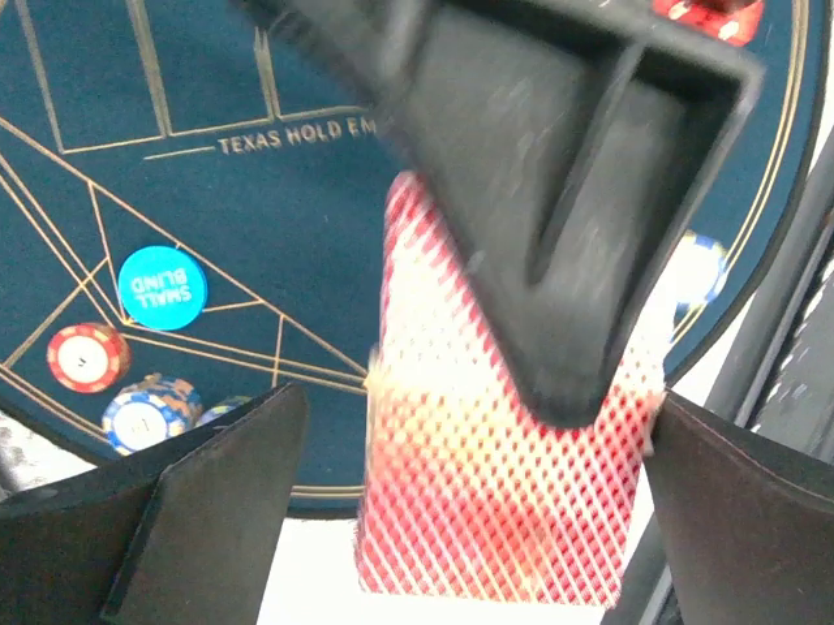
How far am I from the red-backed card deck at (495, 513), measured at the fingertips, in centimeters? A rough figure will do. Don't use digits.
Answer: Four centimetres
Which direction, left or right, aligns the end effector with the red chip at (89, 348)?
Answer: Left
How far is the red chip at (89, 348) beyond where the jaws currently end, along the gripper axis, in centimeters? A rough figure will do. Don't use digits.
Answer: Eleven centimetres
